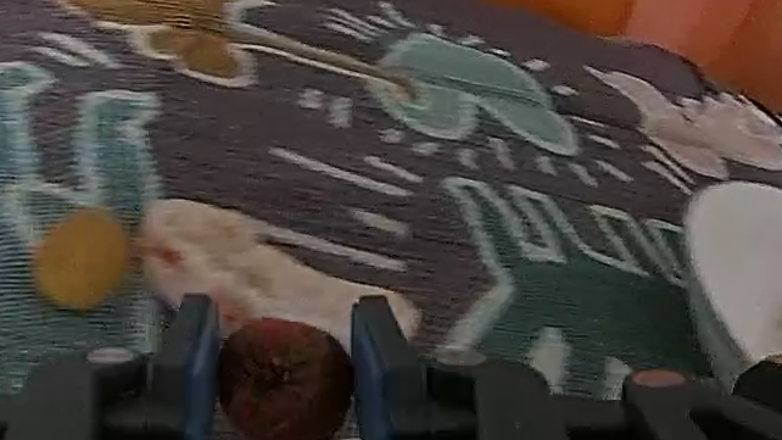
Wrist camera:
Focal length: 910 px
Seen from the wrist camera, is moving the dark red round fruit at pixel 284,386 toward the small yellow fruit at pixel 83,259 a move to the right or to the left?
left

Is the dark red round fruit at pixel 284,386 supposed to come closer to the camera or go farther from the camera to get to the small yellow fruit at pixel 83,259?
farther

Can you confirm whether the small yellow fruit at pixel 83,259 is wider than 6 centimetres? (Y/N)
N

